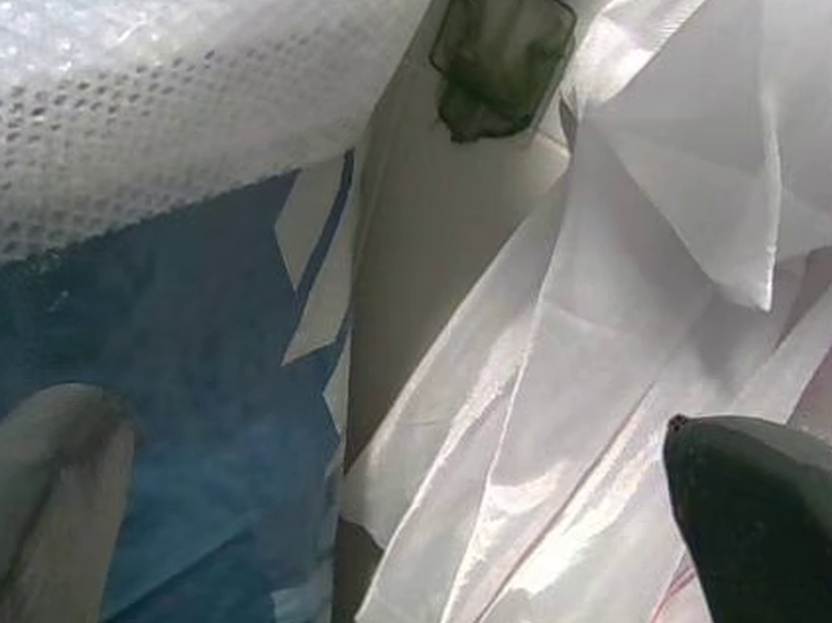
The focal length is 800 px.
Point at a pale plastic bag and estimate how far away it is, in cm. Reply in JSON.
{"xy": [744, 156], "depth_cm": 35.0}
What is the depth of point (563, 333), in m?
0.46
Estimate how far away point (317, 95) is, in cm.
36.1
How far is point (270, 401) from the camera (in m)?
0.47
